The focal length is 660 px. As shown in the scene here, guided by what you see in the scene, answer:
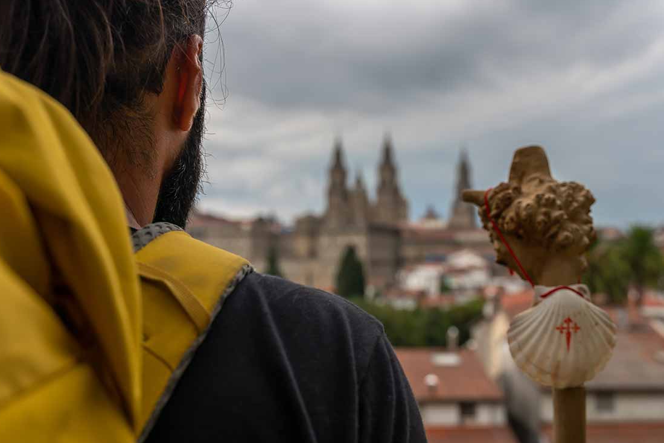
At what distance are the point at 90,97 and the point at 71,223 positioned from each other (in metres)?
0.32

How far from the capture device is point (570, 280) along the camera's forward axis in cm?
141

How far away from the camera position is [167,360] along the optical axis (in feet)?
2.25

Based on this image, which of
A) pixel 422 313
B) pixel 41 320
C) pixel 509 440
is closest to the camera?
pixel 41 320

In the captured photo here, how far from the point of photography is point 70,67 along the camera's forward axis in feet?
2.51

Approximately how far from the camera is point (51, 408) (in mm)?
509

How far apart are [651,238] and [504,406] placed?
10971mm

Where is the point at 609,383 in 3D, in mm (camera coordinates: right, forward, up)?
(6193, 14576, -3612)

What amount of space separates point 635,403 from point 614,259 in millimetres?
9663

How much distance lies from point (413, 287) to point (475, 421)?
4010 centimetres

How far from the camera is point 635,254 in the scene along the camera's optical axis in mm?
23005

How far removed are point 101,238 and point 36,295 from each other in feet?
0.22

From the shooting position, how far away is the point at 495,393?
48.2 feet

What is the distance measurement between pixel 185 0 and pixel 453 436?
1489cm

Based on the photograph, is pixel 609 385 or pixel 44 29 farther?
pixel 609 385

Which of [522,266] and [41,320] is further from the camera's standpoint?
[522,266]

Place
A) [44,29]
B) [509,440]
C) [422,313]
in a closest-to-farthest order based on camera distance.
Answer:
[44,29] < [509,440] < [422,313]

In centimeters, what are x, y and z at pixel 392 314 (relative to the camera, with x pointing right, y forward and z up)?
(290, 3143, -446)

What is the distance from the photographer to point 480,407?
48.5ft

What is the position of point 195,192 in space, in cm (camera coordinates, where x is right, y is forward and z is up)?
(-25, 121, 5)

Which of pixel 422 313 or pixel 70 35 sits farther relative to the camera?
pixel 422 313

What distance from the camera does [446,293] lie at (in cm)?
4917

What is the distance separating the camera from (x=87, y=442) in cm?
54
